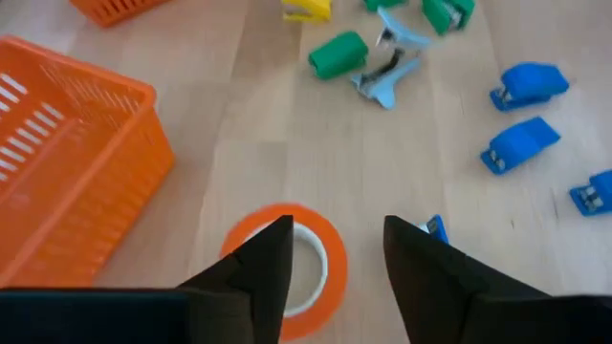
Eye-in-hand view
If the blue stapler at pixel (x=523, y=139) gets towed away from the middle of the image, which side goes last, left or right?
left
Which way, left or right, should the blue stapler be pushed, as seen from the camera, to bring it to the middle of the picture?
left
